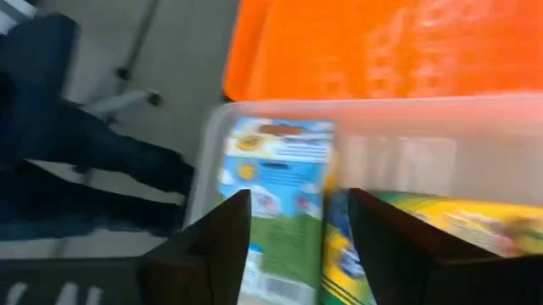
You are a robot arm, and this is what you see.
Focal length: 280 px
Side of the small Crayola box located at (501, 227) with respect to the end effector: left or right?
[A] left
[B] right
[B] right

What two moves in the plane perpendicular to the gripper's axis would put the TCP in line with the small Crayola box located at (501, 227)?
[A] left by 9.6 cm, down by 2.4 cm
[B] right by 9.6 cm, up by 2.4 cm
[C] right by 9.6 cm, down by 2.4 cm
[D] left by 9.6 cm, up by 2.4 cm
[C] right by 9.6 cm, down by 2.4 cm

